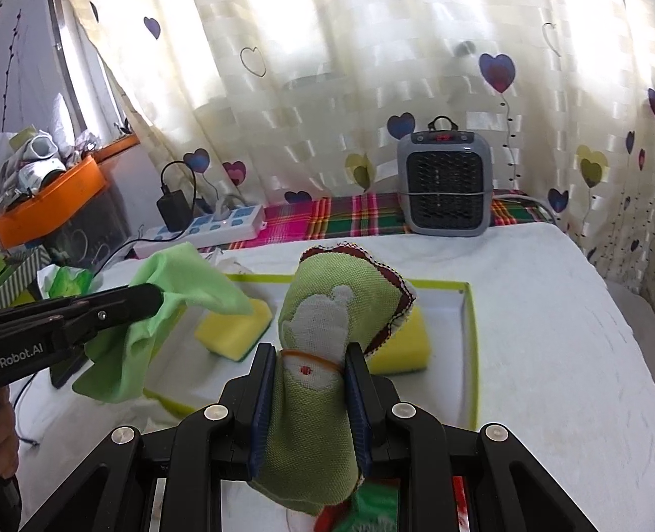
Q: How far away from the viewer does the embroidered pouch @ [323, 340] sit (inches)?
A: ~4.3in.
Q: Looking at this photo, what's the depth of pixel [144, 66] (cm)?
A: ~36.2cm.
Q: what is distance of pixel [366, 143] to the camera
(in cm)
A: ~45.9cm.
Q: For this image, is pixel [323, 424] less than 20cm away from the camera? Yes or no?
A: Yes.
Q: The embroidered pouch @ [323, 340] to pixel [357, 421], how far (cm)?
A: ~3.5cm.
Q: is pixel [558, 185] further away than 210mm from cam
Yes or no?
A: Yes.
